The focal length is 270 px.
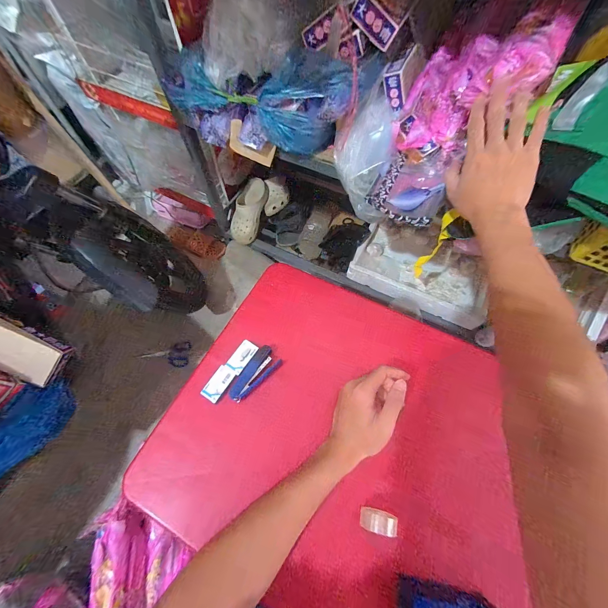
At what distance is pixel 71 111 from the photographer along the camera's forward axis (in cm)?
110.2

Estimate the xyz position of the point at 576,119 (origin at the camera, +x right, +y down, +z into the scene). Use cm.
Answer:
(36.8, -25.0, 36.1)

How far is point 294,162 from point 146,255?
610 millimetres

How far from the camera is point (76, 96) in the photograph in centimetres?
90.5

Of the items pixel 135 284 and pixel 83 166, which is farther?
pixel 83 166

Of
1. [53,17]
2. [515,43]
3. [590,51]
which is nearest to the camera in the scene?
[515,43]

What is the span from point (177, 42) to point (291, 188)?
485mm

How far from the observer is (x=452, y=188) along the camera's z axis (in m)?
0.41

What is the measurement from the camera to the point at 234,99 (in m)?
0.53

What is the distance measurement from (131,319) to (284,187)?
0.70 meters

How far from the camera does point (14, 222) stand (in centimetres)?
55.0

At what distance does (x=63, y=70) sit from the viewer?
0.84m

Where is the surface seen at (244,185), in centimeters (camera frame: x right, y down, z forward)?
(-23.2, -46.0, 103.4)

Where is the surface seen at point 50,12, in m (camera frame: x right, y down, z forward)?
(-0.698, -0.804, 0.736)

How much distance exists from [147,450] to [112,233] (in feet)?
2.20

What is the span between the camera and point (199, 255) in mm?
1091

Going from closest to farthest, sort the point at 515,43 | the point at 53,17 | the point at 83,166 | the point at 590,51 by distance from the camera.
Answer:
1. the point at 515,43
2. the point at 590,51
3. the point at 53,17
4. the point at 83,166

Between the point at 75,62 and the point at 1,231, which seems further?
the point at 75,62

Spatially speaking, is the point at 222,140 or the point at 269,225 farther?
the point at 269,225

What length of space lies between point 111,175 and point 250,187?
2.454 feet

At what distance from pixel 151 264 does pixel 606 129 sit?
1095 mm

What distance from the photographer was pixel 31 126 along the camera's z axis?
102.5 centimetres

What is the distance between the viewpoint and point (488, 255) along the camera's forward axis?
1.141 feet
